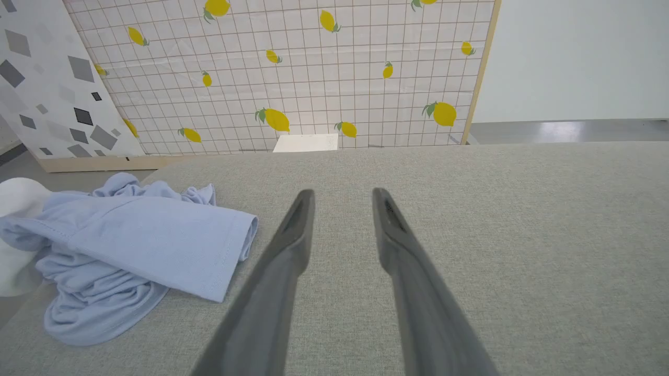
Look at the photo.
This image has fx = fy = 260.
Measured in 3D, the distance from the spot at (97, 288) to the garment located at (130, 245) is 4.5 cm.
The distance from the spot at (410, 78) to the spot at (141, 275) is 85.5 cm.
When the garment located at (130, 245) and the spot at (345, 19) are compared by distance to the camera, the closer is the garment located at (130, 245).
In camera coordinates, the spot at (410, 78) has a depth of 83.3 cm.
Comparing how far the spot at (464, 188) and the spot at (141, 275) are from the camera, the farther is the spot at (464, 188).
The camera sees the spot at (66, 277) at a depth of 19.9 cm.
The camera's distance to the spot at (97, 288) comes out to 20.2 cm.
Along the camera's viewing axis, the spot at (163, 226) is 22.7 cm out.
